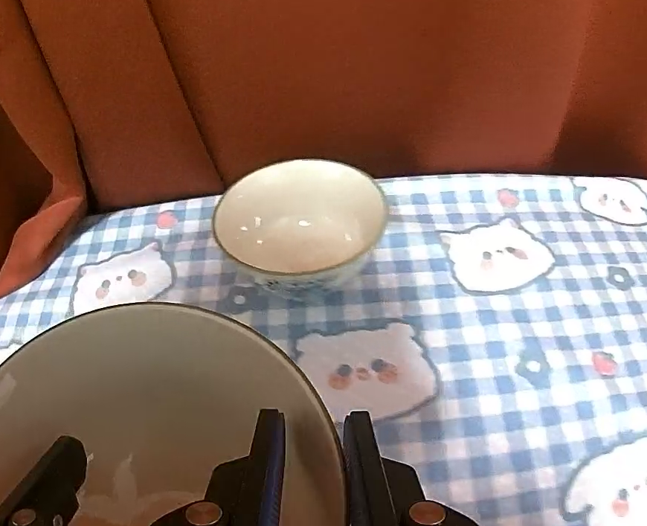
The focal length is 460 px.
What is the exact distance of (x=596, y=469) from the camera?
24.8 centimetres

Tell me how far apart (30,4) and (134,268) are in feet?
0.836

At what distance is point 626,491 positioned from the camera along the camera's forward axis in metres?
0.233

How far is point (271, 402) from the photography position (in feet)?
0.410

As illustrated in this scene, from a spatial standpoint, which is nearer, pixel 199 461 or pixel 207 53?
pixel 199 461

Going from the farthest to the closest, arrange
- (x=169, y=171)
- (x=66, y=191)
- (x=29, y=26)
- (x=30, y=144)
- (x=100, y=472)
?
1. (x=169, y=171)
2. (x=66, y=191)
3. (x=30, y=144)
4. (x=29, y=26)
5. (x=100, y=472)

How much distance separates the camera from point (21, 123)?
31.1cm

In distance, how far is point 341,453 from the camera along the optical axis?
10.5 cm

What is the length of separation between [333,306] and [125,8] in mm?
285

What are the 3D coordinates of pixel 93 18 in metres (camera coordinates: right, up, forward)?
(-0.170, 0.189, 0.279)

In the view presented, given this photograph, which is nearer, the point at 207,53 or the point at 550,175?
the point at 207,53

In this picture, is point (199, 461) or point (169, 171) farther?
point (169, 171)

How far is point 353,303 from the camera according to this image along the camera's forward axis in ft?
1.167

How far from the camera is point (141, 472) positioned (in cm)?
14.0

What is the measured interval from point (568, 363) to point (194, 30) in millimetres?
384

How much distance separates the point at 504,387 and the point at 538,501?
8.6 centimetres

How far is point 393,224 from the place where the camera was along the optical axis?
409mm

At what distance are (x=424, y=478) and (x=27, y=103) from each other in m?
0.408

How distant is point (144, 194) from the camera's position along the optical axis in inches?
17.37

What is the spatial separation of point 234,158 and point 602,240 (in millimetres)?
368

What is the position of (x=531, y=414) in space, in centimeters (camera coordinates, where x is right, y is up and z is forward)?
(14.5, -10.1, 28.2)

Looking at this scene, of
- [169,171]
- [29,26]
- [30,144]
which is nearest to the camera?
[29,26]

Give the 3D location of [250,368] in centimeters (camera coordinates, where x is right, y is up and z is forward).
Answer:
(-2.1, -3.0, 12.9)
